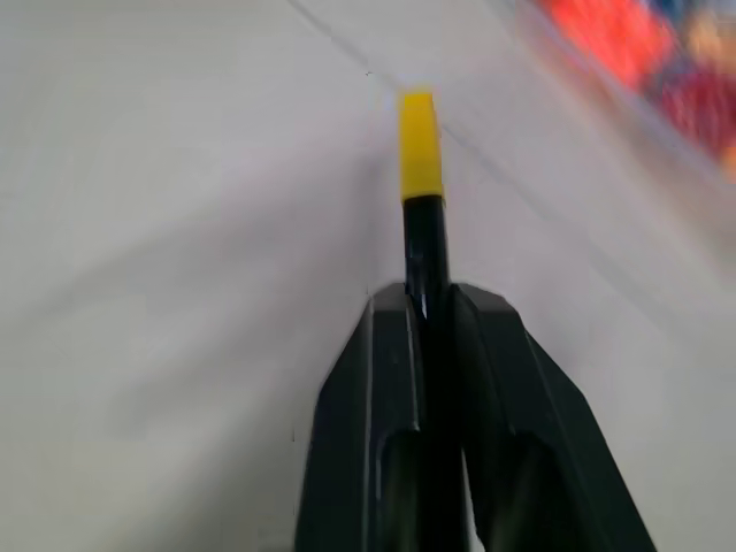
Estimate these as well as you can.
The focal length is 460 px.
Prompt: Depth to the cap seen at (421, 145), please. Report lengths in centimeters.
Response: 10.7

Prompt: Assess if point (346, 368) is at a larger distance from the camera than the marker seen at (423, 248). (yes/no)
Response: No.

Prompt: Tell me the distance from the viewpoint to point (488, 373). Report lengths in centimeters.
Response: 6.4

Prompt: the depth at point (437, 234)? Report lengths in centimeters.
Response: 9.7

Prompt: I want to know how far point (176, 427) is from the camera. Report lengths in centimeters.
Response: 13.2

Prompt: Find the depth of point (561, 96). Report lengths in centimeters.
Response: 26.1

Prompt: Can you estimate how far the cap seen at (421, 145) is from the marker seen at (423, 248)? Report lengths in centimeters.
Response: 2.8

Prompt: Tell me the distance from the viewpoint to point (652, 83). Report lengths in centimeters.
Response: 24.3

